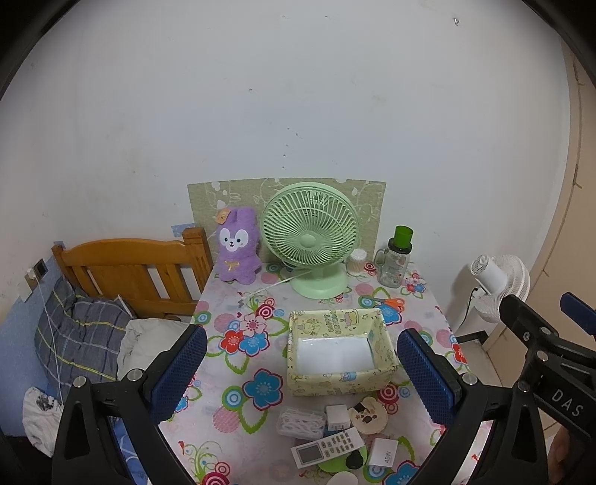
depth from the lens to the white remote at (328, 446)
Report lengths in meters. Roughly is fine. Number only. 0.30
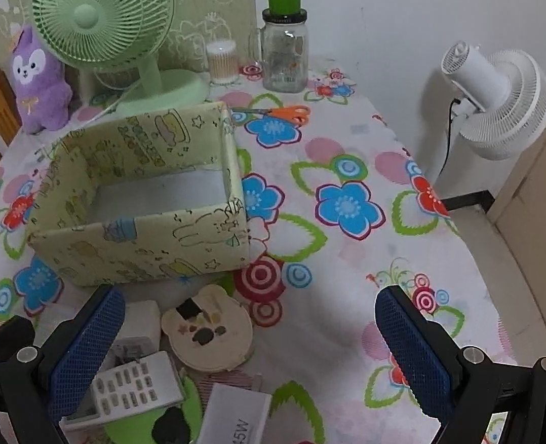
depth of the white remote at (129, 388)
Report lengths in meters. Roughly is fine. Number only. 0.21
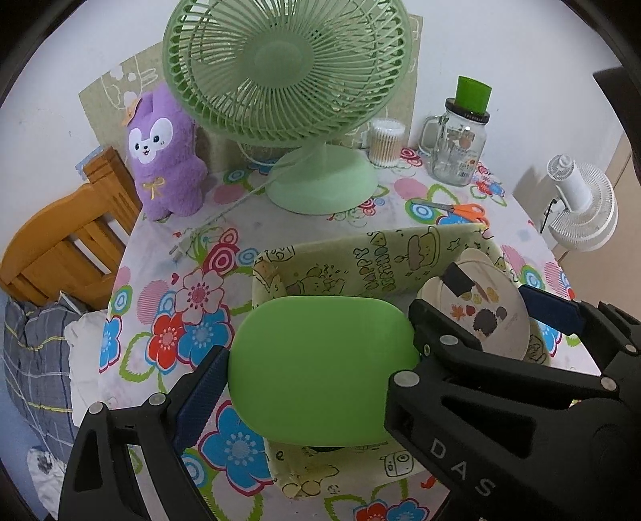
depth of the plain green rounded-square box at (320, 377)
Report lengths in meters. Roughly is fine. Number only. 0.10
